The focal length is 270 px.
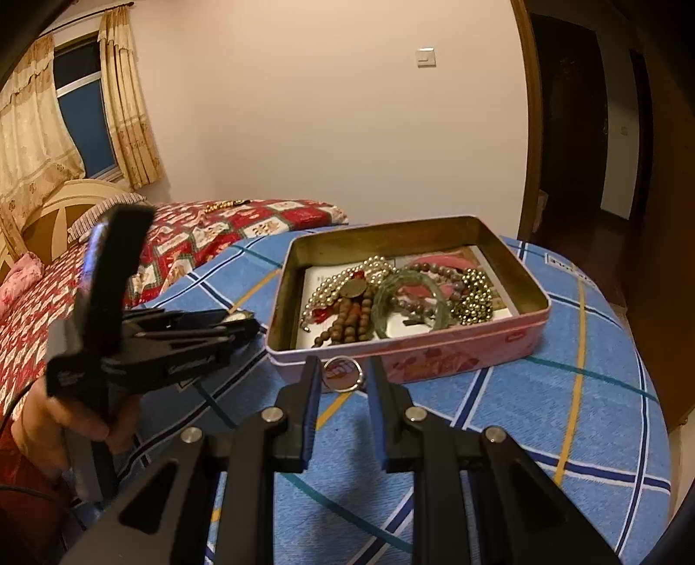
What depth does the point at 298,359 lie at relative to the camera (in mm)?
160

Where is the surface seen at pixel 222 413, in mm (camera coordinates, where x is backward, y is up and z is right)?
(-176, -89, -90)

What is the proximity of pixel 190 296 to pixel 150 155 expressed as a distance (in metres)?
2.153

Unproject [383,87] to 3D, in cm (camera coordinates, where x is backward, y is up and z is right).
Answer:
(-96.3, 99.4, 21.1)

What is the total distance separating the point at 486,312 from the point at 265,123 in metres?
1.759

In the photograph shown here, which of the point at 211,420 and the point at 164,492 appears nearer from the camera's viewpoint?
the point at 164,492

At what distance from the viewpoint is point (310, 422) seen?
79mm

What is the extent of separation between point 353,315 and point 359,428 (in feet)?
0.280

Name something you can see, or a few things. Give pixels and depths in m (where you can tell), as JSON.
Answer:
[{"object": "silver ring", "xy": [342, 375]}, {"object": "pink tin", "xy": [456, 354], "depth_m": 0.159}]

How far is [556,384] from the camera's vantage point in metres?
0.140

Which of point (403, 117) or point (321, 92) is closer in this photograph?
point (403, 117)

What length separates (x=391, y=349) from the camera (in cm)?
15.6

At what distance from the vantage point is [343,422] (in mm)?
162

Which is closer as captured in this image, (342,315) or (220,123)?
(342,315)

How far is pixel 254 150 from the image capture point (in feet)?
5.213

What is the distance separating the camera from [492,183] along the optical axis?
0.998 meters

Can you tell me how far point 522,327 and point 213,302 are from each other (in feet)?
0.979

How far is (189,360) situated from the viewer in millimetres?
132
